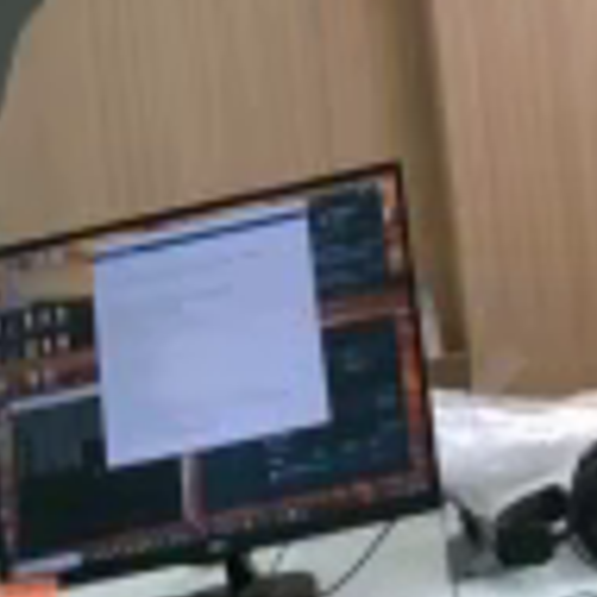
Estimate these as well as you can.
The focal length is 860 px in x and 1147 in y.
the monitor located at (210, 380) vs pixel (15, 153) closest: The monitor located at (210, 380)
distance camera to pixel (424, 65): 2.67 meters
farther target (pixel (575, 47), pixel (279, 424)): Pixel (575, 47)
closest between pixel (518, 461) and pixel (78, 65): Pixel (518, 461)
